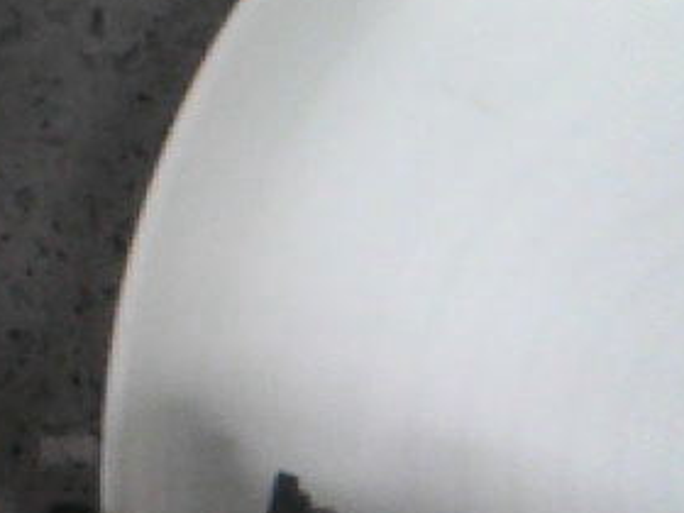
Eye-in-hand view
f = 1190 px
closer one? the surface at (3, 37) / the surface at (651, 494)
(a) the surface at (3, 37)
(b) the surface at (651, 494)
a
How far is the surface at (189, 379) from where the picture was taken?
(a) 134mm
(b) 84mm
a
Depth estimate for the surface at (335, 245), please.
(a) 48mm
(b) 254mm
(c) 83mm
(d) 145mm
d
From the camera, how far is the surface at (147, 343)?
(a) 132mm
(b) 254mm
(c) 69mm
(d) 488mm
a
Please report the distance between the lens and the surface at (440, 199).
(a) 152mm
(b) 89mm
a
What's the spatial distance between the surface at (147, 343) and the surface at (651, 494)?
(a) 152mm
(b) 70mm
b
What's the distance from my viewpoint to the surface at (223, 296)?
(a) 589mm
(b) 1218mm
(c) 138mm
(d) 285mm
c
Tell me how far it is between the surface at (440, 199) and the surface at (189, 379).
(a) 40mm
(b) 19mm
a
